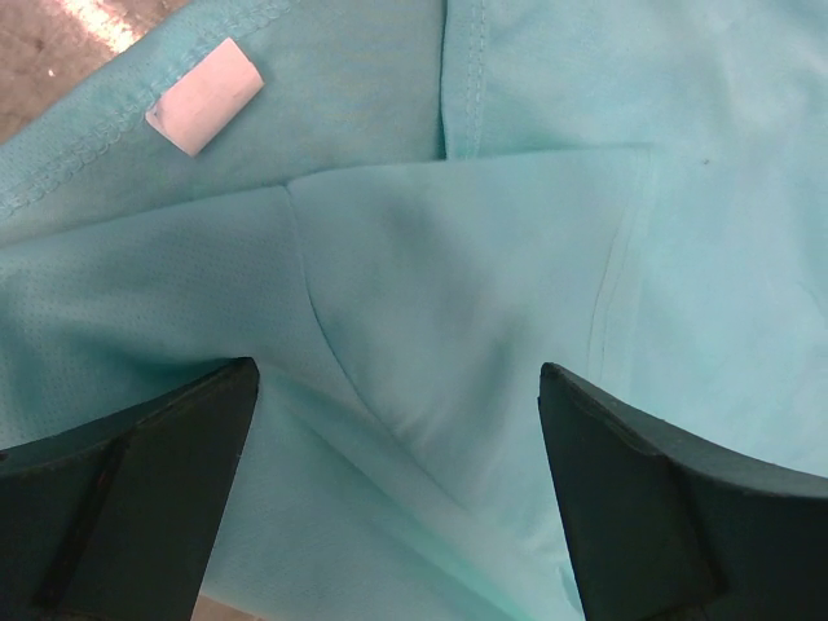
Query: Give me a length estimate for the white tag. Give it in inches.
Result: 1.1 inches
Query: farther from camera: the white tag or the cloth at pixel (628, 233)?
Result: the cloth
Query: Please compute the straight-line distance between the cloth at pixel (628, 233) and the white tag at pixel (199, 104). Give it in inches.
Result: 6.2 inches
